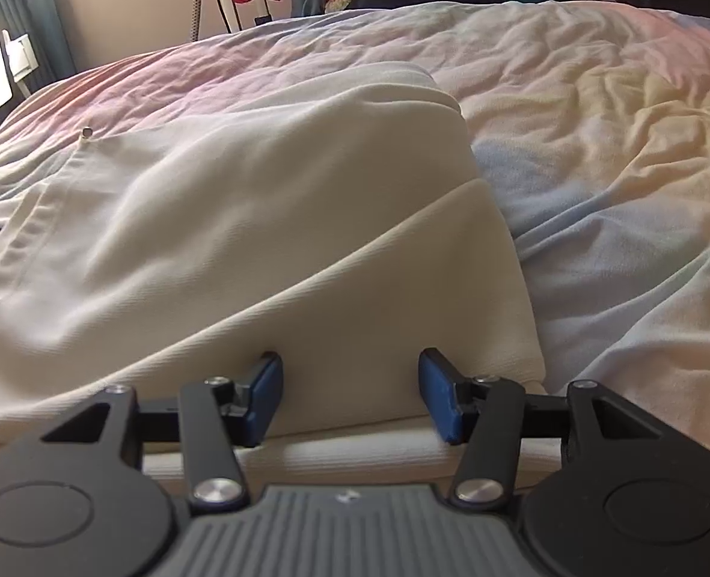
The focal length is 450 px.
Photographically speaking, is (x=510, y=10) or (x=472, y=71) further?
(x=510, y=10)

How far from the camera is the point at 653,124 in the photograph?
0.969 ft

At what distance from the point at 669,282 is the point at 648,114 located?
0.690 ft

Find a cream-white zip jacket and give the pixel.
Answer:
[198,219]

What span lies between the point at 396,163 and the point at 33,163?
1.351ft

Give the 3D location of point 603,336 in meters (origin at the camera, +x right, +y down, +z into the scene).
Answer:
(0.109, 0.023, 0.173)

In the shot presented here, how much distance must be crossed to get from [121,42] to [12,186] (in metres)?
1.547

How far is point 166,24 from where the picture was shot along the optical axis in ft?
4.609

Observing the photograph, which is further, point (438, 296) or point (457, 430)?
point (438, 296)

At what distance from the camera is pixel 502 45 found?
1.351ft

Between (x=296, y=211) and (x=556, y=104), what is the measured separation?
0.913ft

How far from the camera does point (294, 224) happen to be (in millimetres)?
158

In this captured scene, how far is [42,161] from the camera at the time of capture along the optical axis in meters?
0.368

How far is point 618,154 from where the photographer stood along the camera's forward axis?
27.3 cm

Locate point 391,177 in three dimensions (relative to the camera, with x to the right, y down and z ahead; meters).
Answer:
(0.014, -0.041, 0.162)

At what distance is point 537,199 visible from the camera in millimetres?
243

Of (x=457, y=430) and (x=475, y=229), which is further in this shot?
(x=475, y=229)

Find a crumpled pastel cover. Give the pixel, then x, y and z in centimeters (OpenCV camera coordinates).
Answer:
[614,136], at (20.1, -11.4, 28.8)

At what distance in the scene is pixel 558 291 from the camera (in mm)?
194
